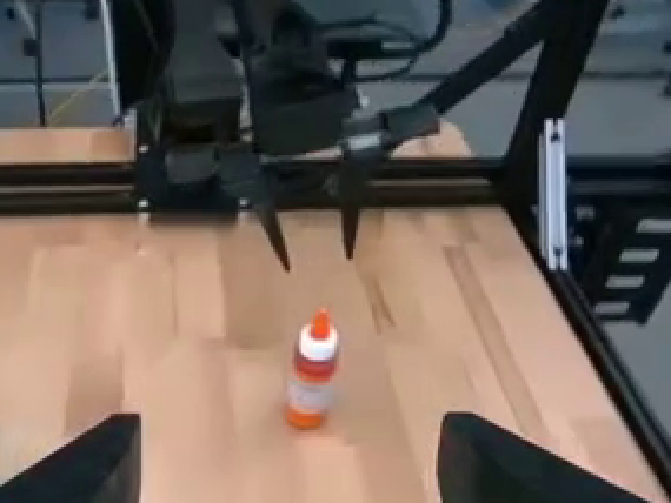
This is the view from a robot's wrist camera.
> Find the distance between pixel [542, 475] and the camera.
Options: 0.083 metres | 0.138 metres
0.083 metres
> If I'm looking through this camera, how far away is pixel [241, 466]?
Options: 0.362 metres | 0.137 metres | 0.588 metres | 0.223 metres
0.588 metres
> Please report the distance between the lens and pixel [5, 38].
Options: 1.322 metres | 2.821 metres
2.821 metres
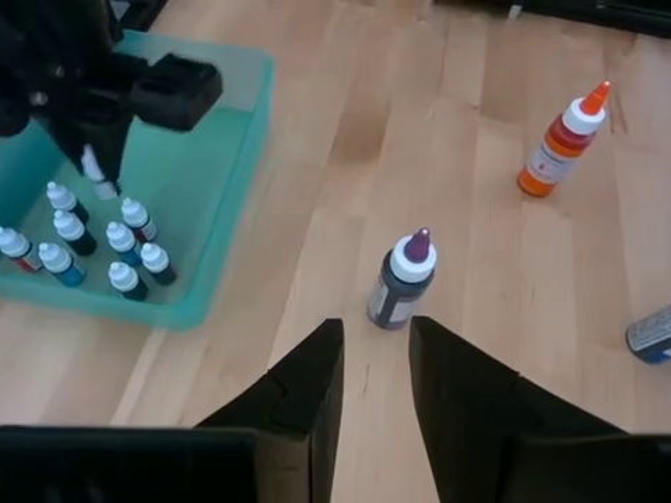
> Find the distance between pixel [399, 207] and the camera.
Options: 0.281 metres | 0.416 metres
0.416 metres
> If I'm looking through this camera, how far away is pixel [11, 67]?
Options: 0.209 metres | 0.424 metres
0.209 metres
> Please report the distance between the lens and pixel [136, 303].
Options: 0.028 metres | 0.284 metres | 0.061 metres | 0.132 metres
0.284 metres
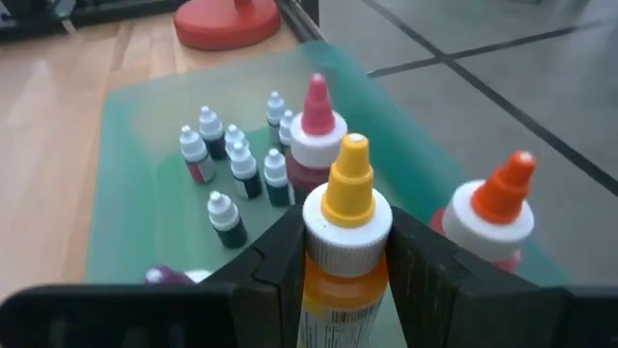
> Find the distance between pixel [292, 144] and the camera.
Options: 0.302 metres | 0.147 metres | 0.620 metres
0.147 metres
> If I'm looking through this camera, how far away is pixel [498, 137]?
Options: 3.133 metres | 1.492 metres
1.492 metres
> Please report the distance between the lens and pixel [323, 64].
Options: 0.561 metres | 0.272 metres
0.272 metres
